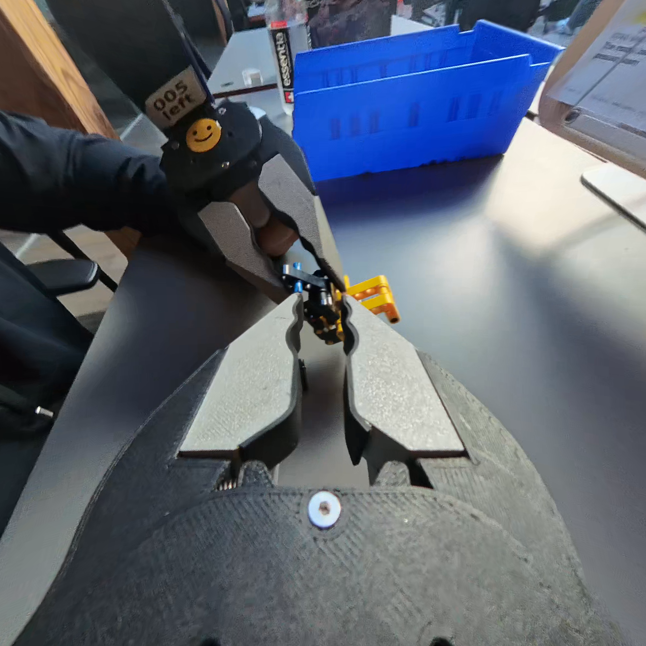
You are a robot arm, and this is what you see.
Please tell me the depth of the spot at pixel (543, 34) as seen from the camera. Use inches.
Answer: 127.2in.
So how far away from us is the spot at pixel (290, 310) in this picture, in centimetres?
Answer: 11.7cm.
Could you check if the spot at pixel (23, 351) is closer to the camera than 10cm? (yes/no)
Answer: No.
